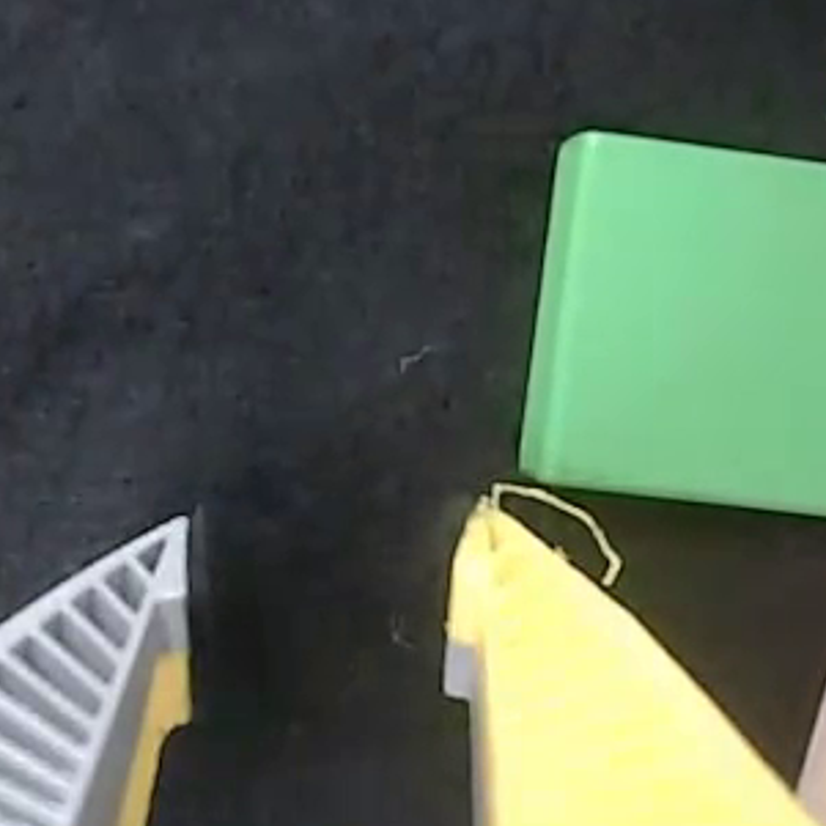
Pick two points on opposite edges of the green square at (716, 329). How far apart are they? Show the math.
True size ≈ 3.4 cm
Endpoints: (694, 498), (741, 153)
Size in pixels = √((741 − 694)² + (498 − 153)²) = 348 px
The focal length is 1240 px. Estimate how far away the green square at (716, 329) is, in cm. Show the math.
Distance from the camera = focal length × true size / size in pixels = 1240 × 3.4 / 348 = 12.1 cm
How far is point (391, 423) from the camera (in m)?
0.129
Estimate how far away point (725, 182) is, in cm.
12.2
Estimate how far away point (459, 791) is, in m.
0.131
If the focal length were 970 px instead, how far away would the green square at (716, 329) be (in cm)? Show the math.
Distance from the camera = focal length × true size / size in pixels = 970 × 3.4 / 348 = 9.5 cm
